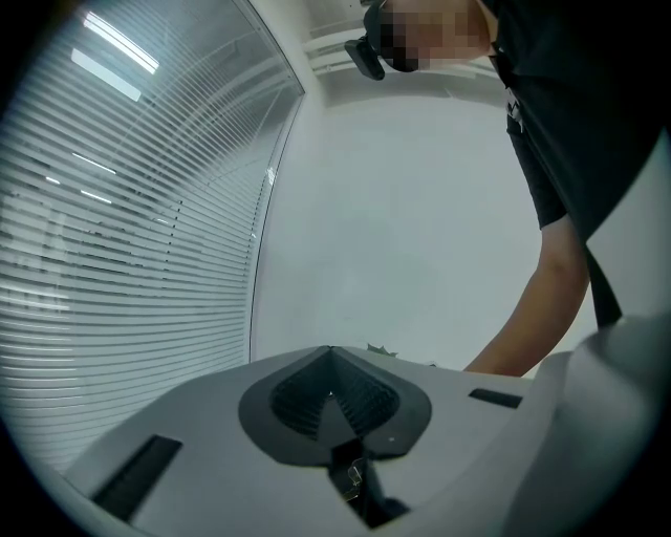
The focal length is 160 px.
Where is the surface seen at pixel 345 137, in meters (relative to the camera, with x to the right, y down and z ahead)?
(0.058, -0.712, 0.718)

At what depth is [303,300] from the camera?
667 millimetres

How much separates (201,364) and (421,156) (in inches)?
50.26

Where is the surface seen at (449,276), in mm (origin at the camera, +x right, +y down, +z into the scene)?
(498, 35, 602)

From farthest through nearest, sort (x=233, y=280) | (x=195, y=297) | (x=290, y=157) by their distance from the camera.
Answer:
1. (x=290, y=157)
2. (x=233, y=280)
3. (x=195, y=297)

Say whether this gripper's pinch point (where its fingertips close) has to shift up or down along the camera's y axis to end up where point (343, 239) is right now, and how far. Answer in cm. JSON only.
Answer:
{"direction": "up", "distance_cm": 17.6}

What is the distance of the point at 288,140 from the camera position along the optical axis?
0.708 meters

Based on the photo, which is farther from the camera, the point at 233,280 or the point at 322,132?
the point at 322,132

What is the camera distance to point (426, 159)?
64.7 cm

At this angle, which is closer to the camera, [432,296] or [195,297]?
[195,297]

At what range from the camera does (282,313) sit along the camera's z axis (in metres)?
0.676

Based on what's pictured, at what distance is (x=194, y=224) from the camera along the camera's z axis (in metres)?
0.369

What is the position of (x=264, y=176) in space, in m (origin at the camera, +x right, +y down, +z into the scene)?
(-0.321, -0.421, 0.631)

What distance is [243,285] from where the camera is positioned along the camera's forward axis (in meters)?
0.569

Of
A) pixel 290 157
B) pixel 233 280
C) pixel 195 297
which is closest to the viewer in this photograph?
pixel 195 297

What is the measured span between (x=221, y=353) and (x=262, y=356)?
0.214m

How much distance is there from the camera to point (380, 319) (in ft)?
2.047

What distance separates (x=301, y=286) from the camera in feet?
2.202

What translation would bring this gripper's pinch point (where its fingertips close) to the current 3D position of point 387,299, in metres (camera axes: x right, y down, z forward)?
(0.207, 0.075, 0.515)

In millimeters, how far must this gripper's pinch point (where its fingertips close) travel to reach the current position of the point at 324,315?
562

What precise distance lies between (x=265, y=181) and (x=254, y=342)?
0.712 metres

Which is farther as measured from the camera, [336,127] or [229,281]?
[336,127]

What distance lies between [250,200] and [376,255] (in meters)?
0.568

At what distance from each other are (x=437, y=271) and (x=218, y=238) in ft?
2.788

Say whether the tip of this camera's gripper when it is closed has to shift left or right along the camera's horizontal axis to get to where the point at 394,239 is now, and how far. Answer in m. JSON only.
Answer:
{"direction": "right", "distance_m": 0.244}

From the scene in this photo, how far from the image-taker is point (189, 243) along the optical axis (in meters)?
0.360

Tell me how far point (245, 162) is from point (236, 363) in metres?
0.802
